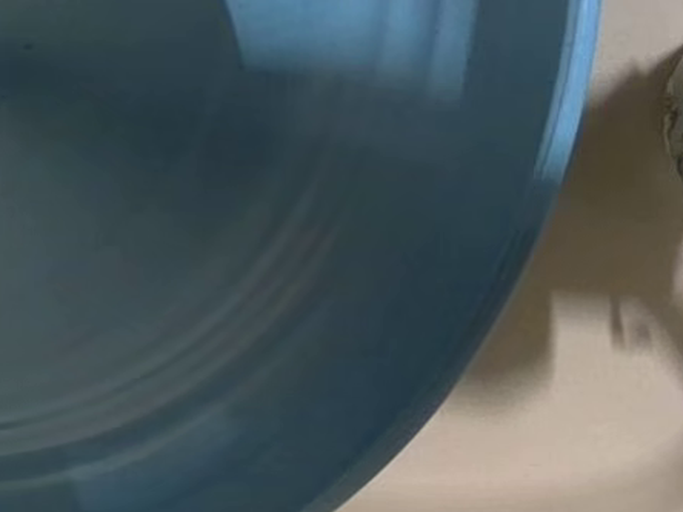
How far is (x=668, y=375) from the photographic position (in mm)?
145

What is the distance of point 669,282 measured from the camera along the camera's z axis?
0.14 meters

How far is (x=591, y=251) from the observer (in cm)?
13.6

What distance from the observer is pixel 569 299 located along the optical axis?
140mm

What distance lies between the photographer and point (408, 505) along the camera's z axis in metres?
0.16

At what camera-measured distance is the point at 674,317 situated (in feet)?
0.46
